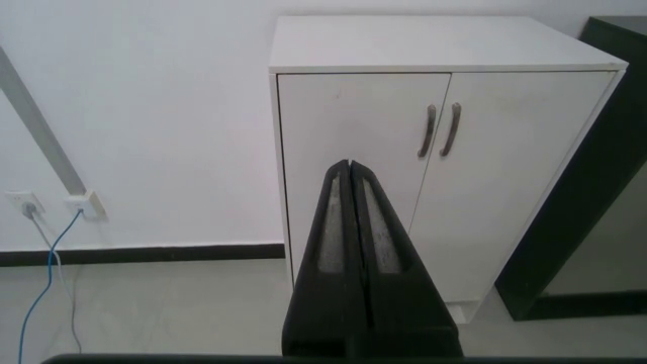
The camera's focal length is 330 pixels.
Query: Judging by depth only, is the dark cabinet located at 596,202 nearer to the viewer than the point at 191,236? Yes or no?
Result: yes
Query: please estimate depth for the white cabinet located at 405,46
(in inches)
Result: 20.6
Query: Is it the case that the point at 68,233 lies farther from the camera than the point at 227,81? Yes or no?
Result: yes
